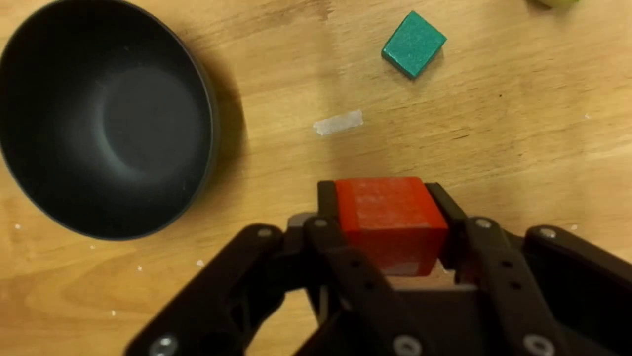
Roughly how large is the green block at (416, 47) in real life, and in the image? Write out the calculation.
Physical span ≈ 3.4 cm
Edge pixels: (394, 31), (432, 60)
Span in pixels = √((432 − 394)² + (60 − 31)²) = 48 px
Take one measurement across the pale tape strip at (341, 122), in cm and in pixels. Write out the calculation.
Physical span ≈ 4.0 cm
Edge pixels: (314, 130), (362, 116)
Span in pixels = √((362 − 314)² + (130 − 116)²) = 50 px
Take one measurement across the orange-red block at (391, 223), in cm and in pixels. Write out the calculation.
Physical span ≈ 4.1 cm
Edge pixels: (390, 177), (394, 276)
Span in pixels = √((394 − 390)² + (276 − 177)²) = 99 px
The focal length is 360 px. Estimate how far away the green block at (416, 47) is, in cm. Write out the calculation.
Distance = focal length × physical span ÷ span in pixels = 360 × 3.4 ÷ 48 = 25.5 cm
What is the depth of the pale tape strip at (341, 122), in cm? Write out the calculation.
Distance = focal length × physical span ÷ span in pixels = 360 × 4.0 ÷ 50 = 28.8 cm
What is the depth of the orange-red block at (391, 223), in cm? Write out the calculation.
Distance = focal length × physical span ÷ span in pixels = 360 × 4.1 ÷ 99 = 14.9 cm
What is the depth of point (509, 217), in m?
0.289
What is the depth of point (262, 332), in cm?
33.5
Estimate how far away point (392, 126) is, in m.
0.291
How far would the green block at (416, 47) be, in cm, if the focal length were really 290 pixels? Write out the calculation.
Distance = focal length × physical span ÷ span in pixels = 290 × 3.4 ÷ 48 = 20.5 cm
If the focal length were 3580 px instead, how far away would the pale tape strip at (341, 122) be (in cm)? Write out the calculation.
Distance = focal length × physical span ÷ span in pixels = 3580 × 4.0 ÷ 50 = 286.4 cm
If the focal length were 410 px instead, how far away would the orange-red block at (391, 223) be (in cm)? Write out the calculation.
Distance = focal length × physical span ÷ span in pixels = 410 × 4.1 ÷ 99 = 17.0 cm
